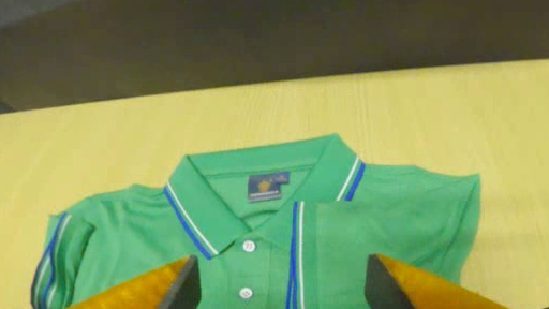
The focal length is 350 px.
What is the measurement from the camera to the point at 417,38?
31.7 cm

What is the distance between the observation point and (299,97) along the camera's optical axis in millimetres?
376

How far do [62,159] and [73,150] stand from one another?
1.9 cm

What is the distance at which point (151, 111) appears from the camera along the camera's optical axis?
40.8cm

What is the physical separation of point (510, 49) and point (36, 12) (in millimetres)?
574

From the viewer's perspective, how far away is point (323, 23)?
312 millimetres

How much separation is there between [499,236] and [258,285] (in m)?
0.181

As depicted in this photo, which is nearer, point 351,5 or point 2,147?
point 351,5

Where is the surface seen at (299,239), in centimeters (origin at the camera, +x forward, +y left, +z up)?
(24.1, -1.8, -7.0)

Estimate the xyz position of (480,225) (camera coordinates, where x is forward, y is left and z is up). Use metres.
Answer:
(0.223, -0.156, -0.067)

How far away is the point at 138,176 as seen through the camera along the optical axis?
1.079 ft

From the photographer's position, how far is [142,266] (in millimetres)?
245

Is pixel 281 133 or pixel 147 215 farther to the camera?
pixel 281 133

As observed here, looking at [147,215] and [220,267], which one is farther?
[147,215]

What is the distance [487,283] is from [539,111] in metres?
0.225

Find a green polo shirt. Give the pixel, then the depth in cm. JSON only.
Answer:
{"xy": [279, 256], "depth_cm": 24.2}

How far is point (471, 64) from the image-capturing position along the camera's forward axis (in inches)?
14.10

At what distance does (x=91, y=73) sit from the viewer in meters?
0.399
